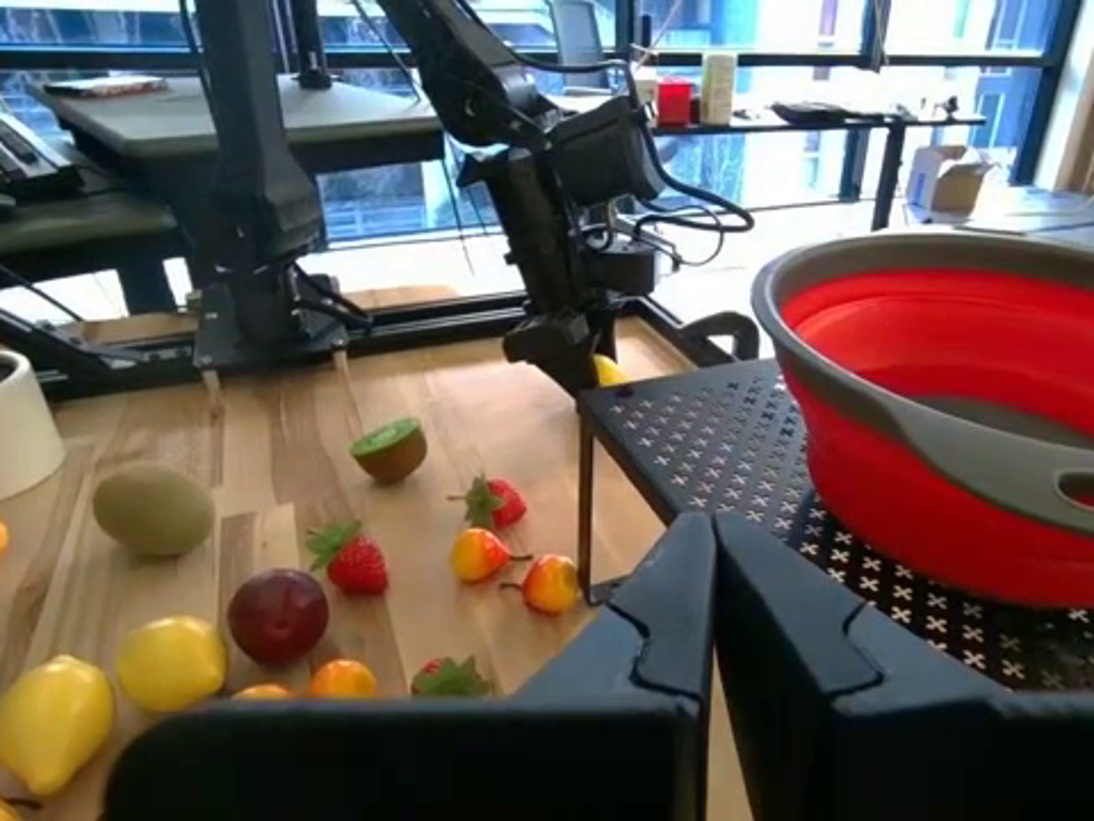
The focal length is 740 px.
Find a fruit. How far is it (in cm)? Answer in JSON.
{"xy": [51, 719], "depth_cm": 31.2}
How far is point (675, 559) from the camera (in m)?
0.087
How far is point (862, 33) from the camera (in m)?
3.896
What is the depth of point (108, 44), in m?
2.935
